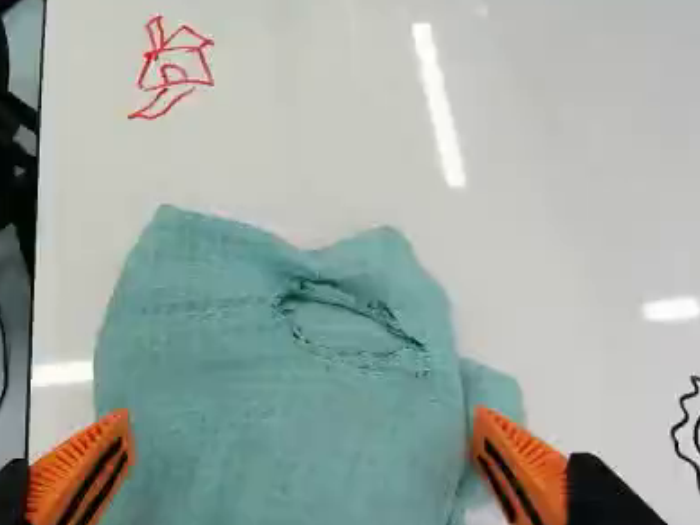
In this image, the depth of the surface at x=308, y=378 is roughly 17.6 cm.
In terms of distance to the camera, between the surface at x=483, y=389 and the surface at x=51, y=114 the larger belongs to the surface at x=51, y=114.
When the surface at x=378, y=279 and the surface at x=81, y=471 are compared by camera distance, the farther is the surface at x=378, y=279.
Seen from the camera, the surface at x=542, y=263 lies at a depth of 24.2 cm.
